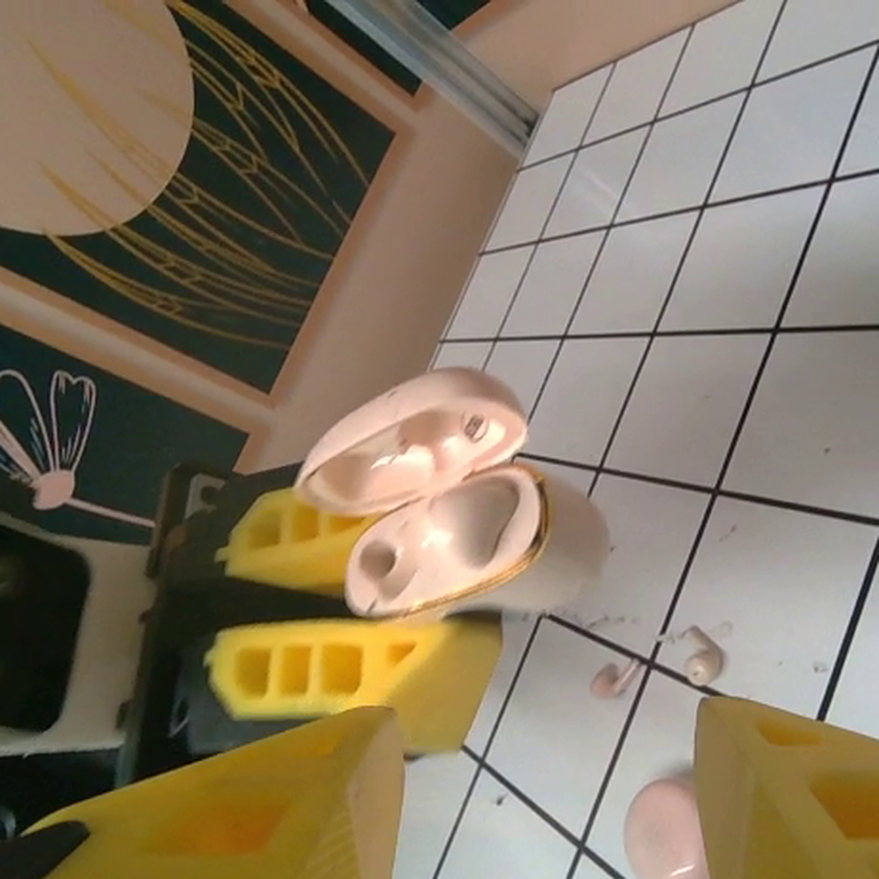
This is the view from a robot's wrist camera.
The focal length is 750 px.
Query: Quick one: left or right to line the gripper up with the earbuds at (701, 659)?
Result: right
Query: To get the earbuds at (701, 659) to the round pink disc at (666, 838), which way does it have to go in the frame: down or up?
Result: down
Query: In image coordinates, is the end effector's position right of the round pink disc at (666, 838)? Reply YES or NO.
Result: NO
